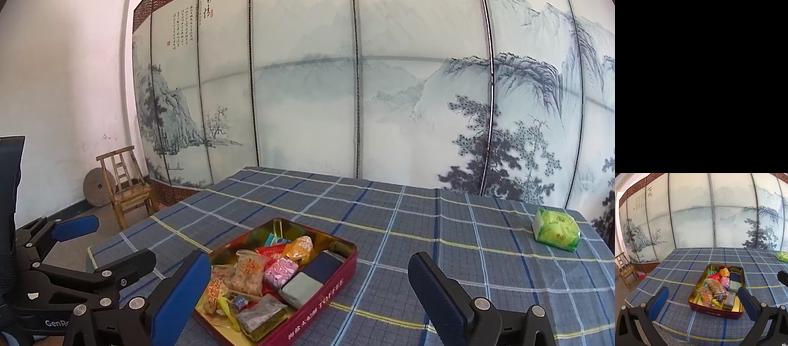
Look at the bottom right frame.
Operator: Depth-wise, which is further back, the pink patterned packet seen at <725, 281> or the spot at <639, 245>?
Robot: the spot at <639, 245>
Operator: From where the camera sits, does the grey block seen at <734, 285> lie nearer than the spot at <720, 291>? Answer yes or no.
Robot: no
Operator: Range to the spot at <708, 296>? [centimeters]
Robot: roughly 25.6 centimeters
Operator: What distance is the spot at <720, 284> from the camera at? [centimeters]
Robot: roughly 28.6 centimeters
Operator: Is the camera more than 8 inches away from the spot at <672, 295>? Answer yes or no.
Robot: yes
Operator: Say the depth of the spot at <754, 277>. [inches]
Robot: roughly 13.7 inches
